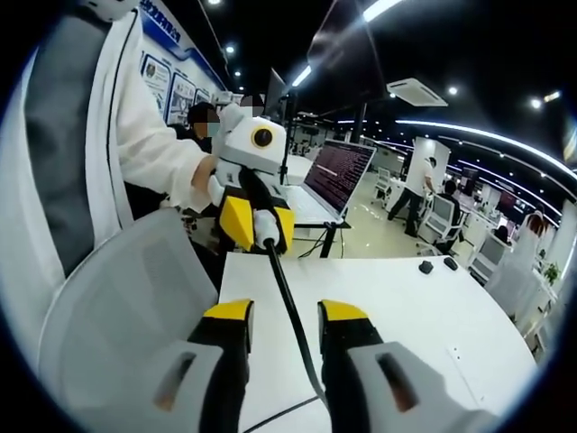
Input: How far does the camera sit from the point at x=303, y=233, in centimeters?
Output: Approximately 218.6 centimeters
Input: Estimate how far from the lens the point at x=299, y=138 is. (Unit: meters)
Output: Approximately 4.737 meters
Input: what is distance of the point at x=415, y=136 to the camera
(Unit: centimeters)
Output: Approximately 465.6 centimeters
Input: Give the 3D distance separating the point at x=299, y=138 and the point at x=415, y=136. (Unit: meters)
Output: Approximately 3.756 meters
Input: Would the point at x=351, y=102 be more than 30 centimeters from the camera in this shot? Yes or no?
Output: Yes
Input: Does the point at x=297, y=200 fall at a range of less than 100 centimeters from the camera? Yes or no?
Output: Yes
